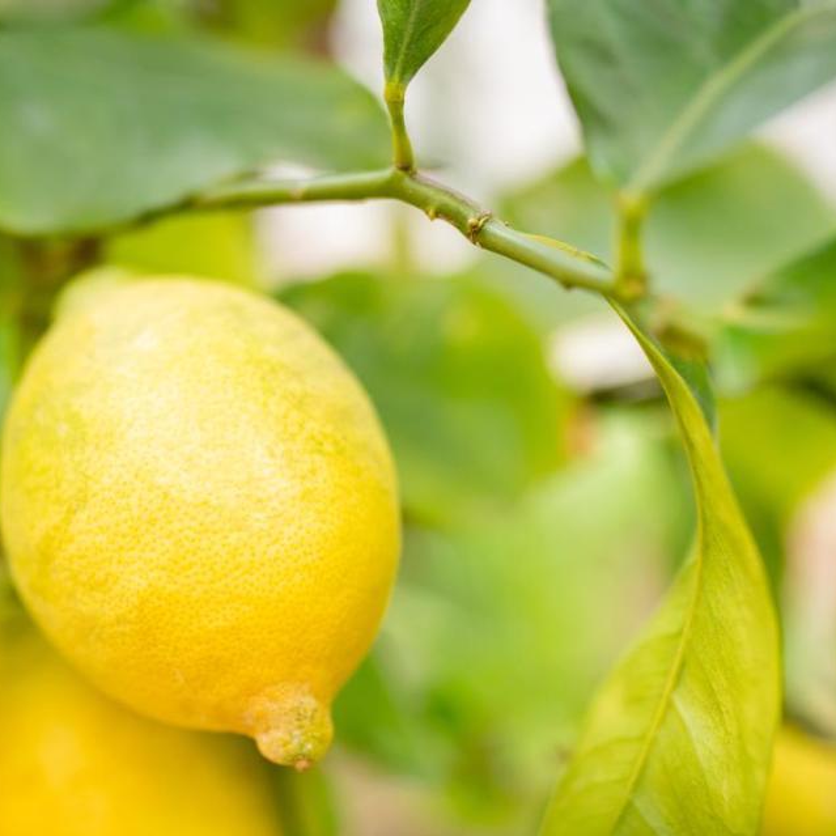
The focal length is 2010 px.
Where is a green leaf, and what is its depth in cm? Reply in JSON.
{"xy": [670, 743], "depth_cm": 30.0}
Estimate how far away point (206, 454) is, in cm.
30.4
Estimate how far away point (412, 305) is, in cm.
44.7
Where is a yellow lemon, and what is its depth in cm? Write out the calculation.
Location: (200, 506)
Endpoints: (113, 285), (304, 764)
Apparent size = √((304 − 113)² + (764 − 285)²) = 516 px
Physical size ≈ 7.9 cm
Depth = focal length × physical size / apparent size = 2010 × 7.9 / 516 = 30.8 cm
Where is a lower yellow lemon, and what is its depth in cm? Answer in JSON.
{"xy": [85, 830], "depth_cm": 35.4}
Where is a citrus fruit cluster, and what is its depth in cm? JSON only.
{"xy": [153, 640], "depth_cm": 30.5}
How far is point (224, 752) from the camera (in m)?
0.361
